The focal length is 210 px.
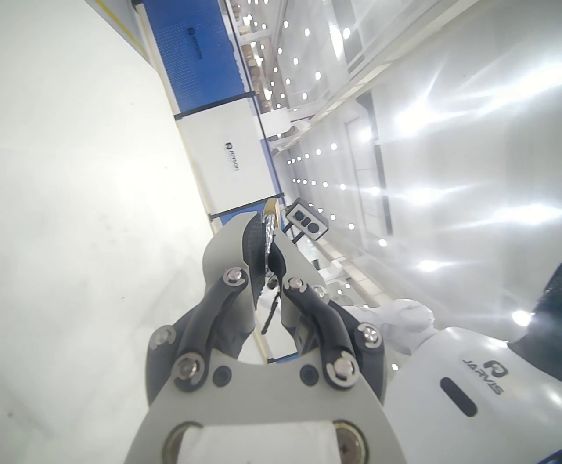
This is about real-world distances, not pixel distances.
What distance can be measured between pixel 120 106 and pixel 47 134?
0.20m

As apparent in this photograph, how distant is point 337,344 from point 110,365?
0.745ft

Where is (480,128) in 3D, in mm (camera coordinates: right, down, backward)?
(3456, -1709, -3222)

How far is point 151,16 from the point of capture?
2.27m

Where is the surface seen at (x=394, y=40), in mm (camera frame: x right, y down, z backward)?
(2361, -3719, -3782)

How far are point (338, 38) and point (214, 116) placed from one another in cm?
484.2

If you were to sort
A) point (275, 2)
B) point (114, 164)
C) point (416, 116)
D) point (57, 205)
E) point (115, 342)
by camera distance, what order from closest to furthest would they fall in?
point (57, 205)
point (115, 342)
point (114, 164)
point (416, 116)
point (275, 2)

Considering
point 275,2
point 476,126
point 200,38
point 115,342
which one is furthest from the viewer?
point 275,2

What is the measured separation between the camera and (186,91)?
100.41 inches

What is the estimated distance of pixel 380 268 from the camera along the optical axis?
6.62 m

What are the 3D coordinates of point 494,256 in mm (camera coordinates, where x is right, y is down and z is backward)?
(4083, 462, -3600)

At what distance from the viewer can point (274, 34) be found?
6857mm

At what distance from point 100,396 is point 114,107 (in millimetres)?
383

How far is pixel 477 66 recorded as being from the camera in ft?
9.65

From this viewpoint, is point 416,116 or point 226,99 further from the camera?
point 416,116

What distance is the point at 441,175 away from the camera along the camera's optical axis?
411.5cm

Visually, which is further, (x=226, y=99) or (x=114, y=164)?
(x=226, y=99)

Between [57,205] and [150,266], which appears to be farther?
[150,266]

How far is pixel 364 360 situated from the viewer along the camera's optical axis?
69 millimetres

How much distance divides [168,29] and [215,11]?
23.74 inches

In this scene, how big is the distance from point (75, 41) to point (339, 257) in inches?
326.31

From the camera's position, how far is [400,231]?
18.132ft

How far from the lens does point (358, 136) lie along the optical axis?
19.420ft
